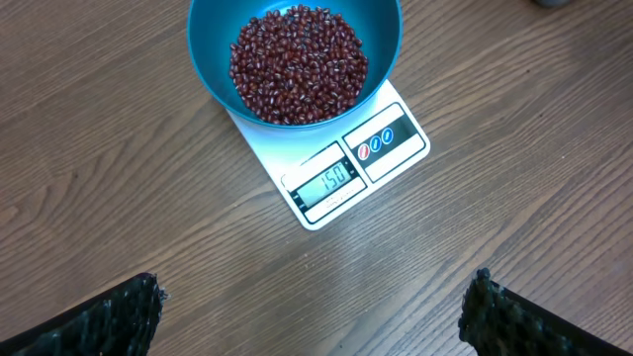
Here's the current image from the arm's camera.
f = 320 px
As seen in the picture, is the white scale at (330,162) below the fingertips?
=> No.
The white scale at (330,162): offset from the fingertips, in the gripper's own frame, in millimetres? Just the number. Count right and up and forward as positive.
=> 13, -52, 220
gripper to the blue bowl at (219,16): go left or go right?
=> left
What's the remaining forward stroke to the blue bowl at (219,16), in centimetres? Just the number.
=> 24.1
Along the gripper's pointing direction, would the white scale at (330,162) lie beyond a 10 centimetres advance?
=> Yes.
